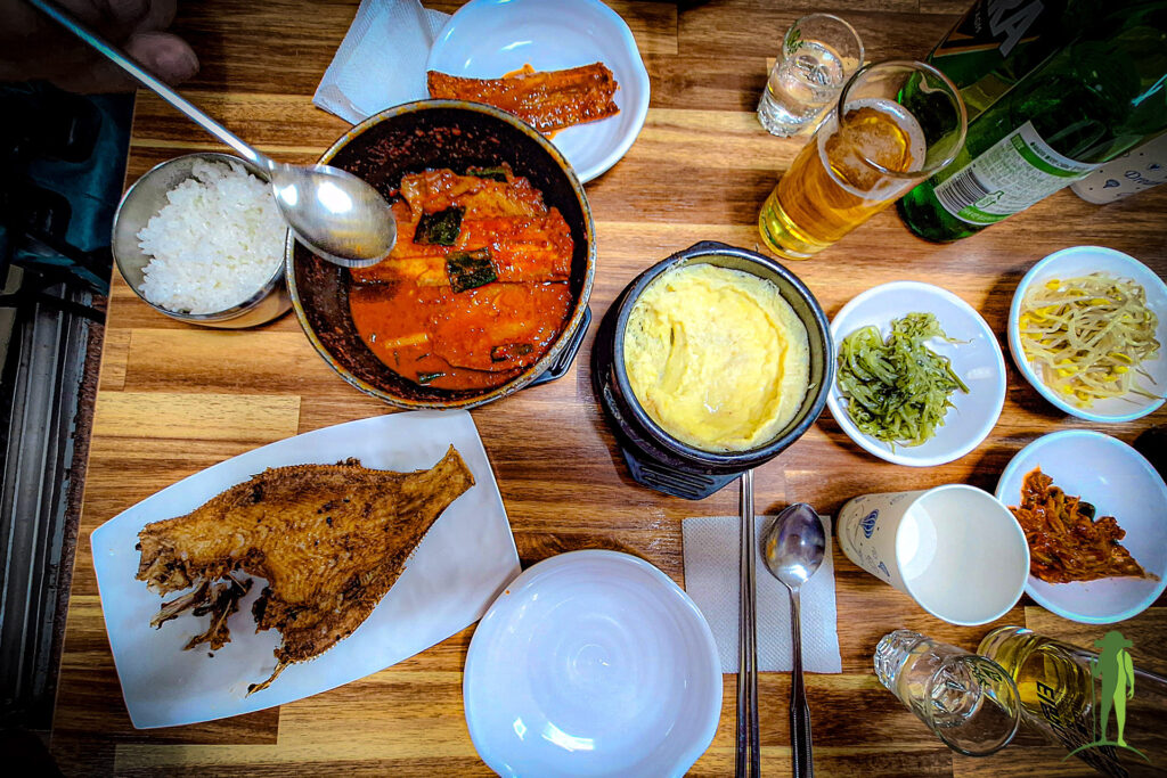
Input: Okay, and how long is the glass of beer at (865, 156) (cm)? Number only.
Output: 11.5
